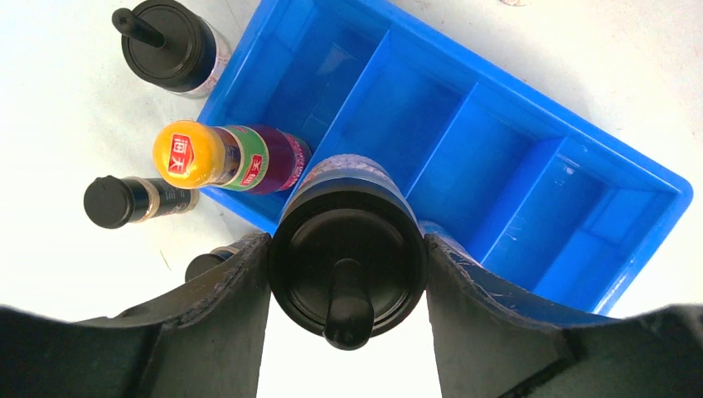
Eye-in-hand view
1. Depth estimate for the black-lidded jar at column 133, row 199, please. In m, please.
0.277m
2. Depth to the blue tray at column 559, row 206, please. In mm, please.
338mm
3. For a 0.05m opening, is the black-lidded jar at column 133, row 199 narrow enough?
yes
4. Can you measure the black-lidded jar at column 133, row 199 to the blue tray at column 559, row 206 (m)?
0.375m
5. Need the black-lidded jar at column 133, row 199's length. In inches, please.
4.1in
